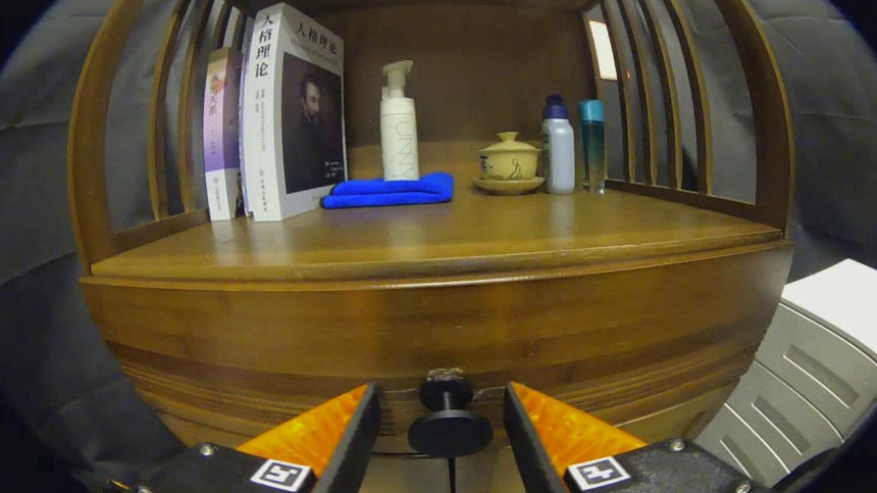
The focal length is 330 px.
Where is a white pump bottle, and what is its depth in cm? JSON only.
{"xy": [400, 146], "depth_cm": 35.9}
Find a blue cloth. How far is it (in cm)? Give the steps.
Location: (368, 192)
Opposite edges: (327, 196), (453, 186)
Apparent span = √((453 − 327)² + (196 − 186)²) = 126 px
Real span ≈ 13.3 cm
Distance from the camera = focal length × real span / apparent span = 330 × 13.3 / 126 = 34.8 cm
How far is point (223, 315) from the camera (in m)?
0.141
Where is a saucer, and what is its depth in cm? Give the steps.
Location: (495, 185)
Opposite edges: (476, 186), (542, 185)
Apparent span = √((542 − 476)² + (186 − 185)²) = 66 px
Real span ≈ 7.5 cm
Distance from the camera = focal length × real span / apparent span = 330 × 7.5 / 66 = 37.5 cm
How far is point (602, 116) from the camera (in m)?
0.355
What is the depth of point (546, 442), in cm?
8.8
